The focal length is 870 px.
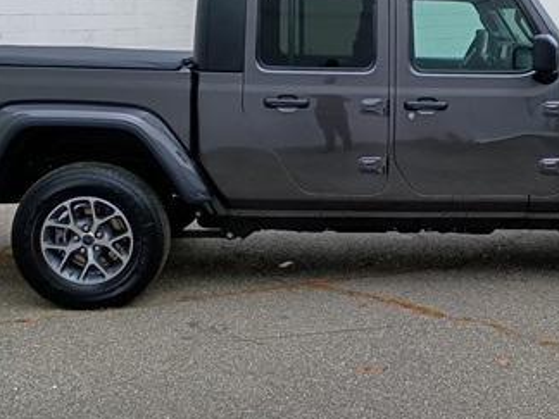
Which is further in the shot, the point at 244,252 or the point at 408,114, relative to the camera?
the point at 244,252

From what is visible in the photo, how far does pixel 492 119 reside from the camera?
4927 mm

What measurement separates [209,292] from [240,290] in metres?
0.19

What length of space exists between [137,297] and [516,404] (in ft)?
7.98

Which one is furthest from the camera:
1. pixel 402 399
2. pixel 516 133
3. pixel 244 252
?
pixel 244 252

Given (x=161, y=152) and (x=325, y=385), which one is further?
(x=161, y=152)

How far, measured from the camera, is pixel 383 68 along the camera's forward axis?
4983 millimetres

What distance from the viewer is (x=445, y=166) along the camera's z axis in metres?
5.00

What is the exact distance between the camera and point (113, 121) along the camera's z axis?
4.96 m

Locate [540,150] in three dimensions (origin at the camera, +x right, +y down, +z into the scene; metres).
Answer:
(1.53, -0.34, 4.94)

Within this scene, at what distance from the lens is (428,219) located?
5.16 metres

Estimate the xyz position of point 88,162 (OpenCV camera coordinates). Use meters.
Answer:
(-1.11, -0.28, 5.26)

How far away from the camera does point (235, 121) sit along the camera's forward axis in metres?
5.02

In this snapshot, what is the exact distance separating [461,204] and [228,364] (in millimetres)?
1706

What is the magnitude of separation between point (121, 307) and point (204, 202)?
2.54ft

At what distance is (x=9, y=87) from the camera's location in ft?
16.6

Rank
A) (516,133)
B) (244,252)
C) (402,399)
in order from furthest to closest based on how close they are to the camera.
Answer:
1. (244,252)
2. (516,133)
3. (402,399)

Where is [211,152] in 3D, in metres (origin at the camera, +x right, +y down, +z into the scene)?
(-0.39, -0.33, 5.07)

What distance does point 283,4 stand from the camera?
5056 mm

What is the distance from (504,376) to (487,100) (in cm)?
169

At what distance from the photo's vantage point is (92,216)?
510 centimetres

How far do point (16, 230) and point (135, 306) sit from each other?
2.59 feet

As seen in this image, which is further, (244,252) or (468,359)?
(244,252)
